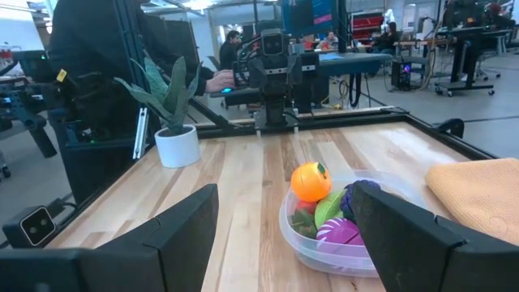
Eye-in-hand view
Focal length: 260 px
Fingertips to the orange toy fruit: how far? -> 24.2 cm.
